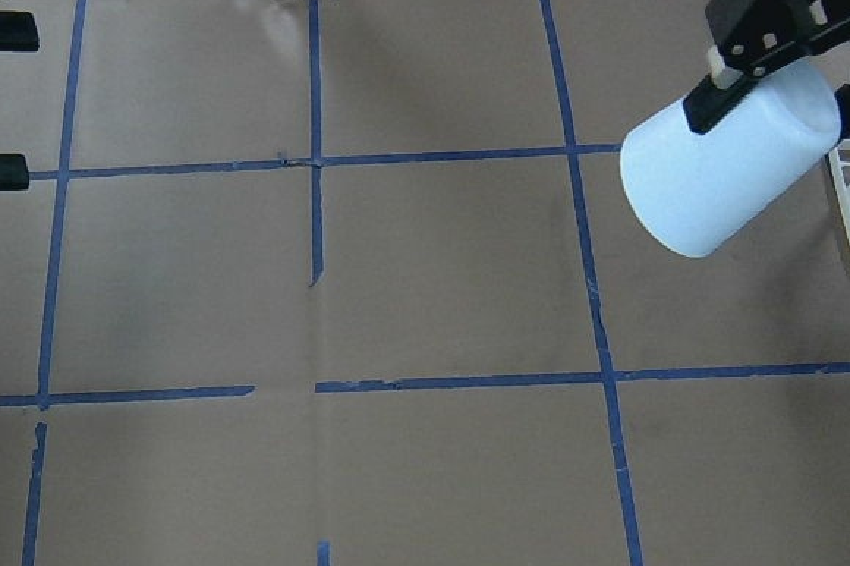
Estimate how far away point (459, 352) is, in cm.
89.0
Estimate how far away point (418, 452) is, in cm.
85.4
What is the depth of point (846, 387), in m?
0.861
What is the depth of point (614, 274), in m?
0.913
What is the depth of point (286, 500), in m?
0.842
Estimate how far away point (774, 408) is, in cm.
85.4
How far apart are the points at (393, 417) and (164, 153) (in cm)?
35.4
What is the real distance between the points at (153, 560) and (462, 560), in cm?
24.8
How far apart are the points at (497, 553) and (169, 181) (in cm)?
47.0
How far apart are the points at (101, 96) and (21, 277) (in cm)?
22.2
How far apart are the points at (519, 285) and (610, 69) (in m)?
0.265
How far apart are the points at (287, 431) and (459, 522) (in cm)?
16.2
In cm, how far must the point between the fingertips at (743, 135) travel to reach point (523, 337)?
39.6
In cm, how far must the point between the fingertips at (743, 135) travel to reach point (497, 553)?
40.2
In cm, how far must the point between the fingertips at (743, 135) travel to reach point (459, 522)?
40.4
